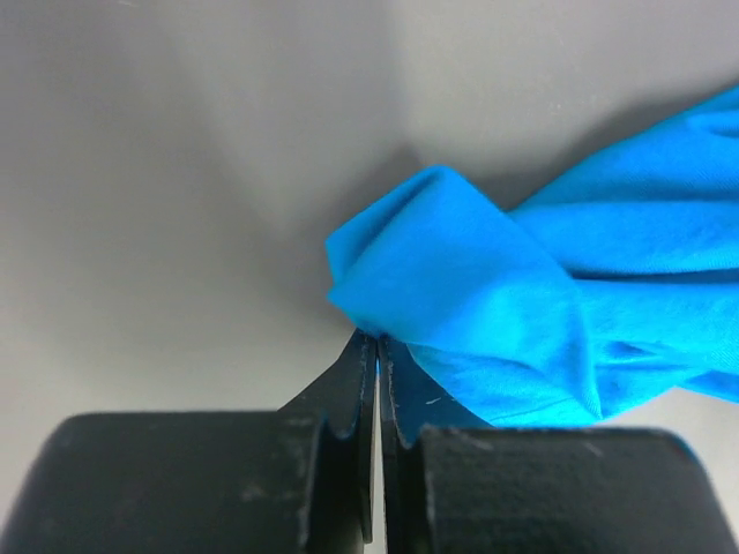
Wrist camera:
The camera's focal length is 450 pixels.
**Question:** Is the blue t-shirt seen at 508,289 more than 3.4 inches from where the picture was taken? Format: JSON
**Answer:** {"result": true}

